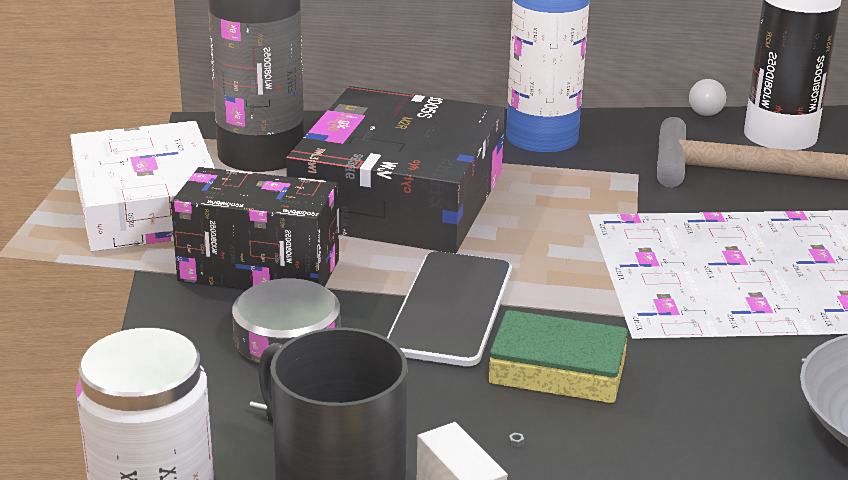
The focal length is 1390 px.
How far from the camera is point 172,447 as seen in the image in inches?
35.06

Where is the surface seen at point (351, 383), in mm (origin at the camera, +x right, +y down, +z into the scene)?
(-51, 100, 965)

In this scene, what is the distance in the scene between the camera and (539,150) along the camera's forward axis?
1421 millimetres

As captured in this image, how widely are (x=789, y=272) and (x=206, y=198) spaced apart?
0.510 metres

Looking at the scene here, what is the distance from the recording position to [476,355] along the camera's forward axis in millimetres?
1081

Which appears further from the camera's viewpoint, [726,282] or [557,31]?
[557,31]

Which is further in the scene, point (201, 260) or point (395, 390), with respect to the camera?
point (201, 260)

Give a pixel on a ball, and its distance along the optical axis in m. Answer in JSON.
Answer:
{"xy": [707, 97], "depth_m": 1.481}

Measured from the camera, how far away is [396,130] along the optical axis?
1.288 m

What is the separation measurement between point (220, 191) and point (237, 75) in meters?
0.195

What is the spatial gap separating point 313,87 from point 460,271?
1.876 ft

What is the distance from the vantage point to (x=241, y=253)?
1158mm

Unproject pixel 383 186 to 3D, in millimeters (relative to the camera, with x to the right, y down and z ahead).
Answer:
(-36, -47, 1222)

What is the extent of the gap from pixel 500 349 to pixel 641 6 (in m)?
0.747

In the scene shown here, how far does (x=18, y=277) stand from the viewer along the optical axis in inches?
104.25

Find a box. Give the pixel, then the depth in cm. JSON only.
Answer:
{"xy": [404, 165], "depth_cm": 122.5}

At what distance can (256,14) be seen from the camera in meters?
1.288

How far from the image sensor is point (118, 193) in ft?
4.018

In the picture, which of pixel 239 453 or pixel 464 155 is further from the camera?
pixel 464 155
